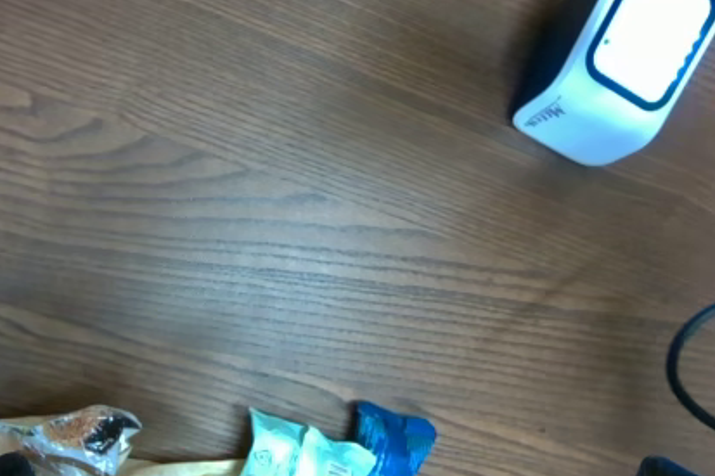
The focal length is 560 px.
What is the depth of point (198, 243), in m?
0.356
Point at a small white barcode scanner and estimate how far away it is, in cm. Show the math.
Position in the image: (629, 30)
Endpoints: (553, 19), (680, 89)
Size in the image = sqrt((680 - 553)^2 + (89 - 19)^2) = 145 px
Actual size ≈ 10.2 cm
Depth = focal length * actual size / size in the image = 560 * 10.2 / 145 = 39.4 cm
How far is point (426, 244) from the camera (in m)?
0.403
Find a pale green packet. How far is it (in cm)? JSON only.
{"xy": [307, 469], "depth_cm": 32.6}
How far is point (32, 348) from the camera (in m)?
0.327
